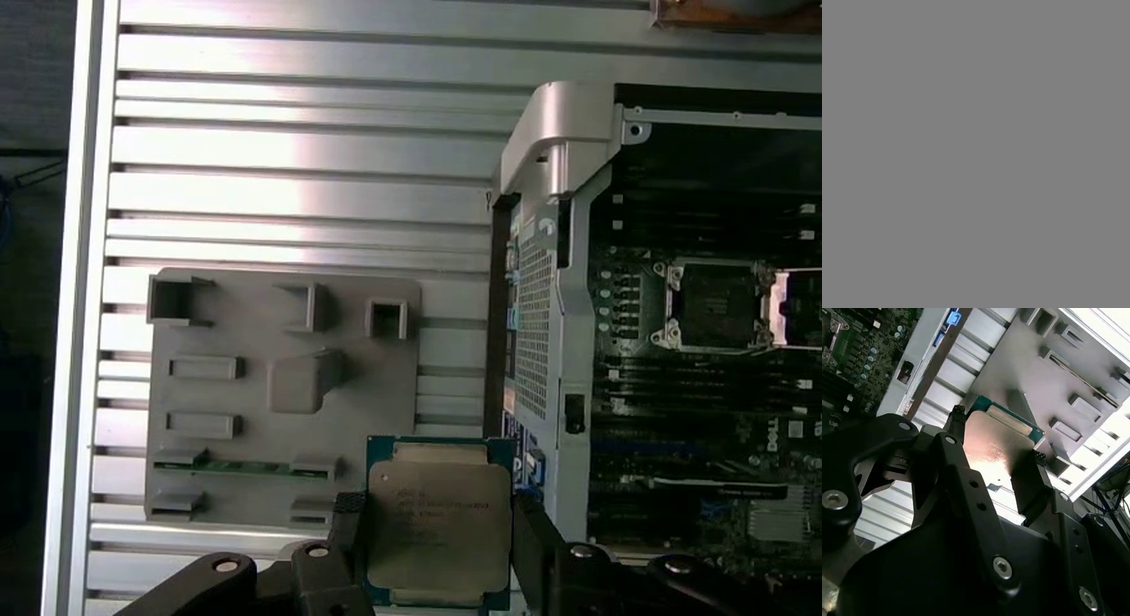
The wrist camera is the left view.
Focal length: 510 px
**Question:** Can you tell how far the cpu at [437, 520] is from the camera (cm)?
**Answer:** approximately 15.1 cm

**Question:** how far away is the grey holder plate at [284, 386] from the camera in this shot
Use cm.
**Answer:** approximately 27.8 cm

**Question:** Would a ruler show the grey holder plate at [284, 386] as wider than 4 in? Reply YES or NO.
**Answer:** YES

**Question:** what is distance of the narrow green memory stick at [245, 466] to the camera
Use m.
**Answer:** approximately 0.409 m

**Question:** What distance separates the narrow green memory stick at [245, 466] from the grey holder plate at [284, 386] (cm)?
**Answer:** approximately 16.8 cm

